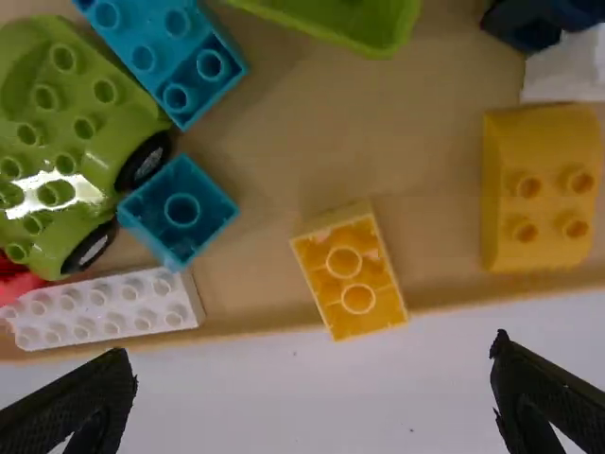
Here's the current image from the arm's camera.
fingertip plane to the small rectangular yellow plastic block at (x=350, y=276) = 5 cm.
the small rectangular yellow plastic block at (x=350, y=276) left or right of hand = Right.
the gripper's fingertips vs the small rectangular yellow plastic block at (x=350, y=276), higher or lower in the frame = Lower.
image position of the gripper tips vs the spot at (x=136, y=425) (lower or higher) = Higher.
